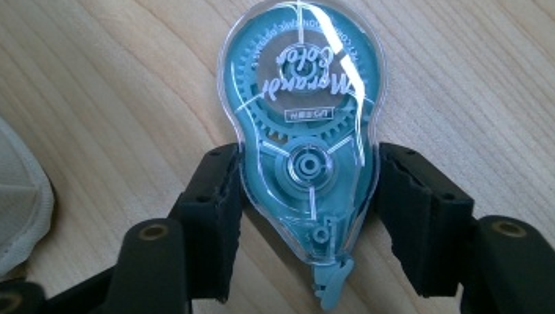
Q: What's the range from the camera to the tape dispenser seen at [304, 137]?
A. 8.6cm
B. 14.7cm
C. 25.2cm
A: A. 8.6cm
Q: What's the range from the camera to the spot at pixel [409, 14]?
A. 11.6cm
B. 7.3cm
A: A. 11.6cm
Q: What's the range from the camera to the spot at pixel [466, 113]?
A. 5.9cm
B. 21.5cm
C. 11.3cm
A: C. 11.3cm
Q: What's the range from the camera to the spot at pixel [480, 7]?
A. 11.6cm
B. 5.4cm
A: A. 11.6cm
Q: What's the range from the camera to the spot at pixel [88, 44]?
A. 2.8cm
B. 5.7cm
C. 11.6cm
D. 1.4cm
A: C. 11.6cm
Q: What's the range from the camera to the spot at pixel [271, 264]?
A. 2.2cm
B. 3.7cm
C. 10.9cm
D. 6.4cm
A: C. 10.9cm
